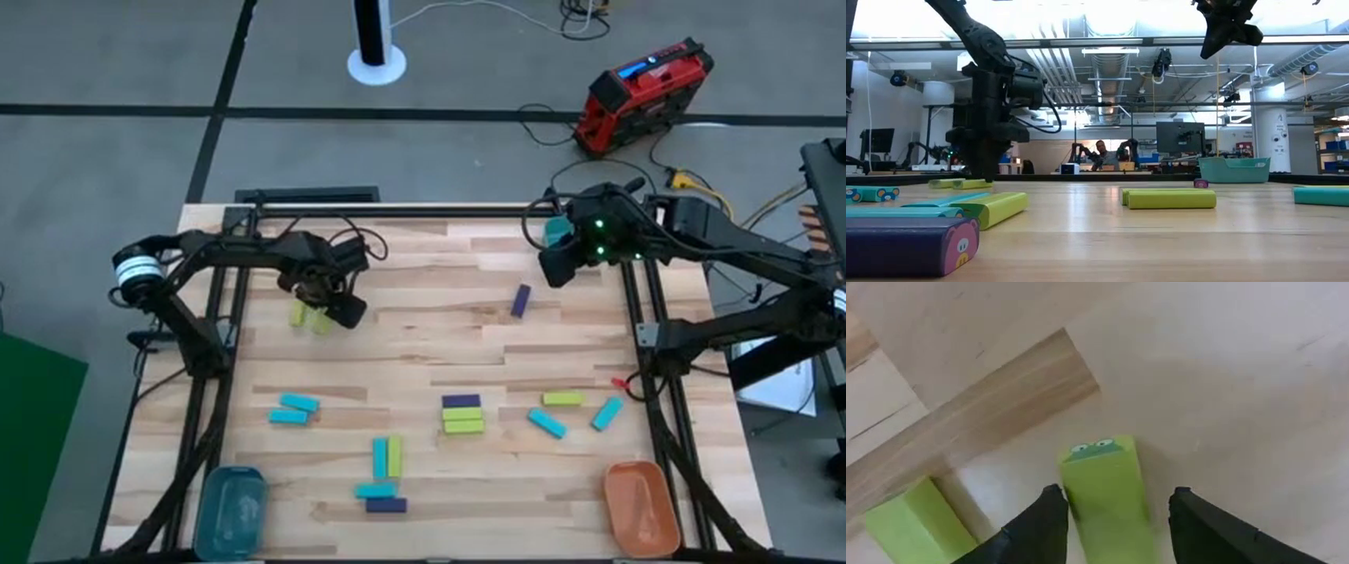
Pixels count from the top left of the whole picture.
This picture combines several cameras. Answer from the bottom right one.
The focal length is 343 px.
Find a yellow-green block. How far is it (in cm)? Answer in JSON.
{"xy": [1111, 524], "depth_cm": 10.9}
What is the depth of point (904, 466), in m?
0.12
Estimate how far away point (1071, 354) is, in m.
0.11
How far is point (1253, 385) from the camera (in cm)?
10.8
